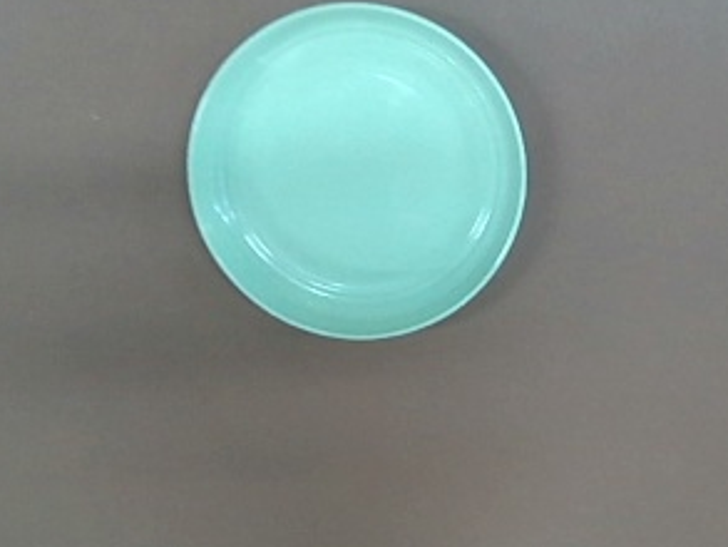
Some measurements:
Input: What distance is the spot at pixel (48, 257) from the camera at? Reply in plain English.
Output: The spot at pixel (48, 257) lies at roughly 24.8 inches from the camera.
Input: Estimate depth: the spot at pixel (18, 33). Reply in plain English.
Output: The distance from the camera to the spot at pixel (18, 33) is 23.4 inches.
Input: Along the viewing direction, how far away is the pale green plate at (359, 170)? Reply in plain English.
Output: The distance between the lens and the pale green plate at (359, 170) is 23.1 inches.
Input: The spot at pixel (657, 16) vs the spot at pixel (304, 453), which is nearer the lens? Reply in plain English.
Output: Out of the spot at pixel (657, 16) and the spot at pixel (304, 453), closest to the camera is the spot at pixel (657, 16).
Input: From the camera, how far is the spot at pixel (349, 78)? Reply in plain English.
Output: In camera coordinates, the spot at pixel (349, 78) has a depth of 22.5 inches.
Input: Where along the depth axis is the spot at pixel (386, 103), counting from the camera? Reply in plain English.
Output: The distance from the camera to the spot at pixel (386, 103) comes out to 22.6 inches.
